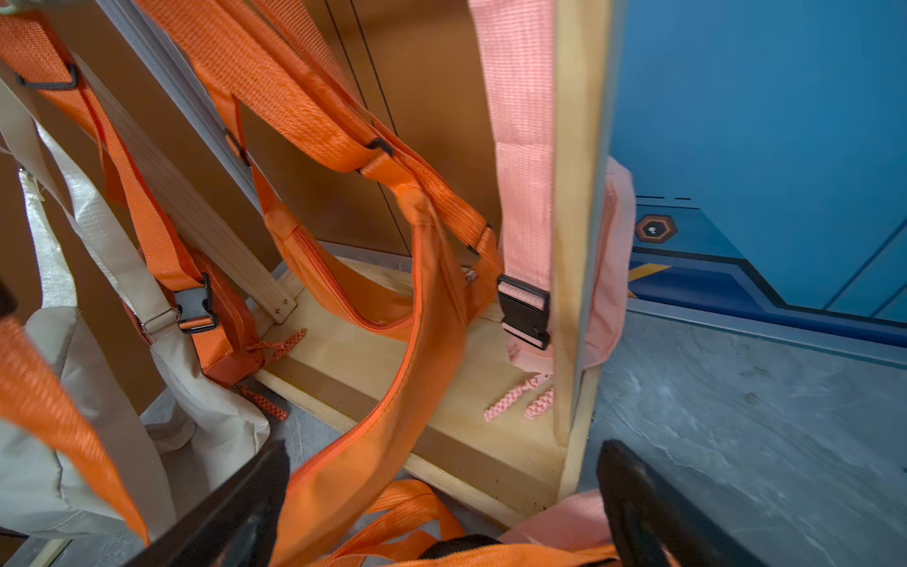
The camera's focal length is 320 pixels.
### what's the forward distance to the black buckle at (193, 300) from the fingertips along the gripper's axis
The forward offset of the black buckle at (193, 300) from the gripper's fingertips along the gripper's axis is 26.1 cm.

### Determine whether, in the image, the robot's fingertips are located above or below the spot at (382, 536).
In the image, the robot's fingertips are above the spot at (382, 536).

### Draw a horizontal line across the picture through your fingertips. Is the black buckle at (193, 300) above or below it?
In the picture, the black buckle at (193, 300) is above the fingertips.

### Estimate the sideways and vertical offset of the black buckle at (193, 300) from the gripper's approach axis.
Aligning the claw with the black buckle at (193, 300) in the gripper's frame takes 29.9 cm left and 10.4 cm down.

